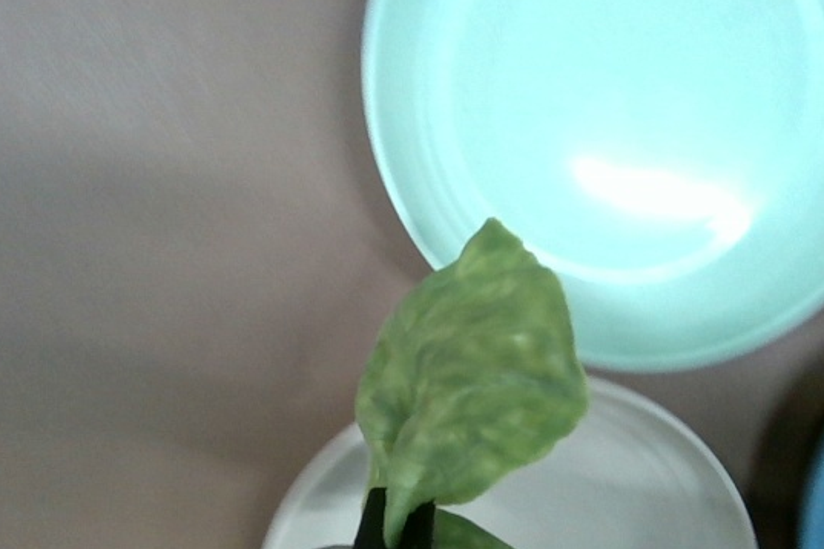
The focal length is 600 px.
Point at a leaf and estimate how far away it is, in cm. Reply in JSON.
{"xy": [473, 381], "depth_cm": 13.4}
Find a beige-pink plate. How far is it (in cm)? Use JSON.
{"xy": [649, 519], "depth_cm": 24.2}
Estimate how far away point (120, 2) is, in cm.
20.6
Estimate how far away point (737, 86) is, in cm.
21.6
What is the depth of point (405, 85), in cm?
19.8
